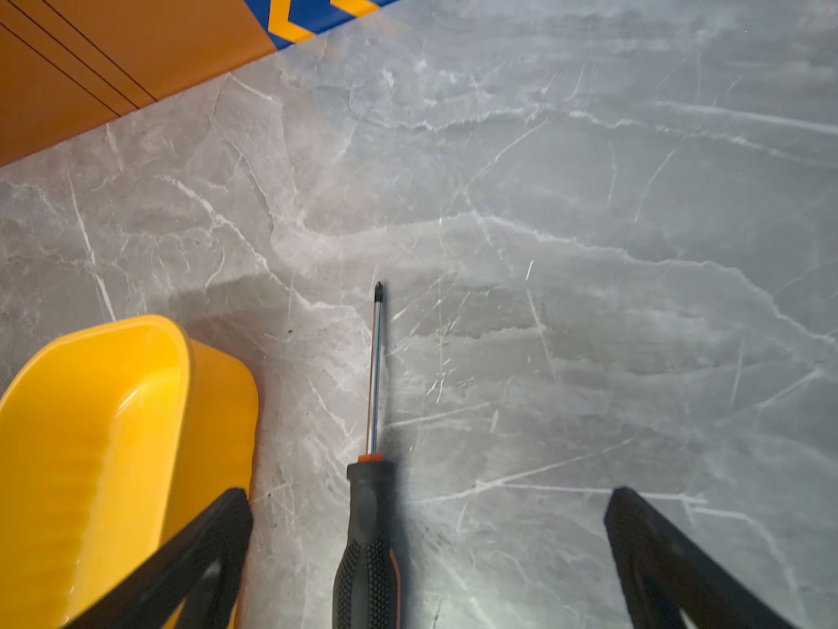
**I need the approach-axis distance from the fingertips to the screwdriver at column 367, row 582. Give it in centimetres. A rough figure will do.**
3 centimetres along the approach axis.

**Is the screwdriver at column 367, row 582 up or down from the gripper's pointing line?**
Move the gripper down.

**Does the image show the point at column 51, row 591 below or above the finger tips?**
In the image, the point at column 51, row 591 is below the finger tips.

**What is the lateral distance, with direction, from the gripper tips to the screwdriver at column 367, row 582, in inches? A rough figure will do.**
Roughly 1 inch to the left.

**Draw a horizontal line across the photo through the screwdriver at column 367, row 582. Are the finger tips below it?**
No.

